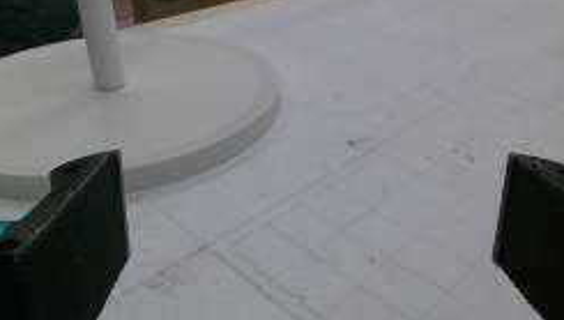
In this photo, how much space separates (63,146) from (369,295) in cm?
15.8

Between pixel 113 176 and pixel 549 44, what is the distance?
405 mm

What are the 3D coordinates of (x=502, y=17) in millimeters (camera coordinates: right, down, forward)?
(209, -136, 480)

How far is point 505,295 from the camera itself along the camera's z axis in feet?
0.563

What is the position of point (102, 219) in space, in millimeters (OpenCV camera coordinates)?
(-35, 12, 95)

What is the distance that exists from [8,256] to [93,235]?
0.087 ft

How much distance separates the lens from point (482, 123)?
286 mm

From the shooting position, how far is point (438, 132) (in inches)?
10.88

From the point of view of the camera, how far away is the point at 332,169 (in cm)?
24.2

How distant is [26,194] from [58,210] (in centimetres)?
15.7

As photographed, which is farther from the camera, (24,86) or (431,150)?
(24,86)

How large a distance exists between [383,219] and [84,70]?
0.224 metres

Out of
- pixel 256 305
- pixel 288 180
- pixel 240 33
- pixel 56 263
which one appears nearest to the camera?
pixel 56 263

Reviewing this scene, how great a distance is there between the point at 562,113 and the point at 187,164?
0.219 meters

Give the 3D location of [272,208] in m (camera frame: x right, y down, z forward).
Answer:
(-0.004, 0.021, 0.214)

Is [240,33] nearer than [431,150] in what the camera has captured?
No

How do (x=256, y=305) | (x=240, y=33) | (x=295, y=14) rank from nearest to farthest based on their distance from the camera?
(x=256, y=305)
(x=240, y=33)
(x=295, y=14)

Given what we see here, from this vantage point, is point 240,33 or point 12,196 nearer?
point 12,196

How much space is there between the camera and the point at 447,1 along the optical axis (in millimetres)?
544

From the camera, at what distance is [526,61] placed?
1.227 feet

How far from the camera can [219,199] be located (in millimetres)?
220

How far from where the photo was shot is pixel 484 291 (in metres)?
0.174

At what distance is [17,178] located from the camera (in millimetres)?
213
